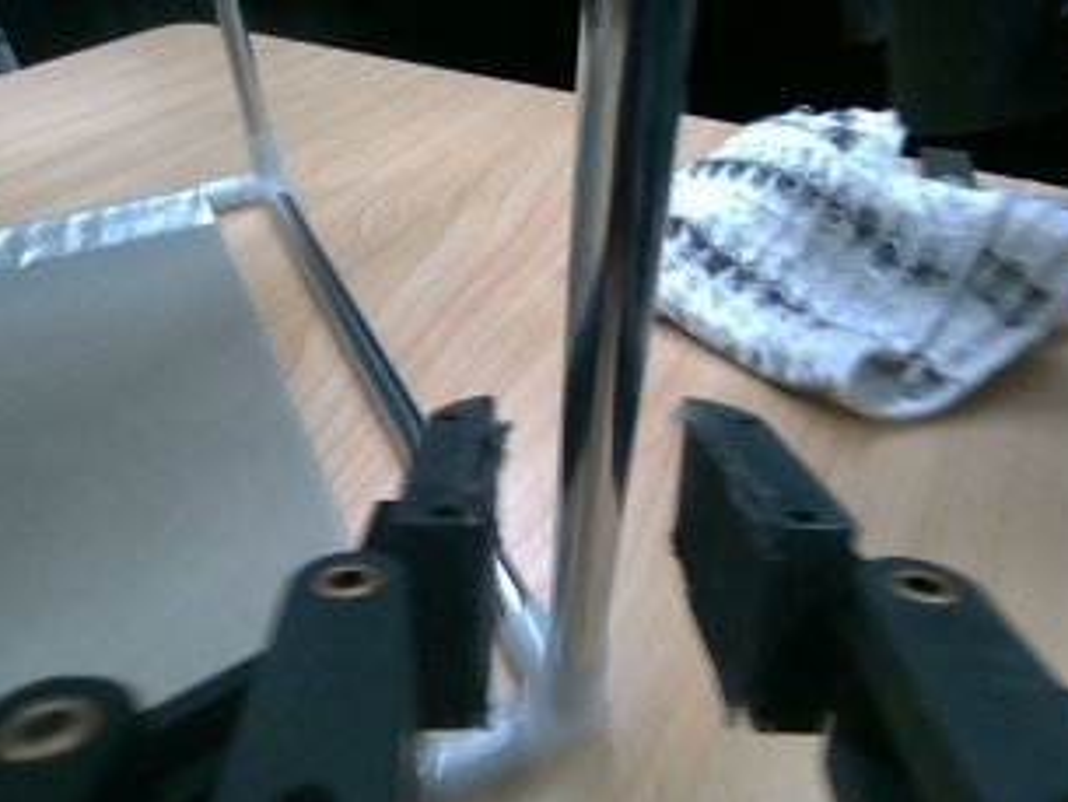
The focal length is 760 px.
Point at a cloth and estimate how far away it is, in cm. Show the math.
Position in the image: (873, 281)
Opposite edges: (885, 416), (958, 185)
Size in pixels = sqrt((958 - 885)^2 + (416 - 185)^2) = 242 px
Physical size: about 7.0 cm
Depth = focal length * physical size / size in pixels = 760 * 7.0 / 242 = 22.0 cm
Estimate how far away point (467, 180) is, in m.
0.33
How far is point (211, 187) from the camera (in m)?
0.32
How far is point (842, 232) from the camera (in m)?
0.23
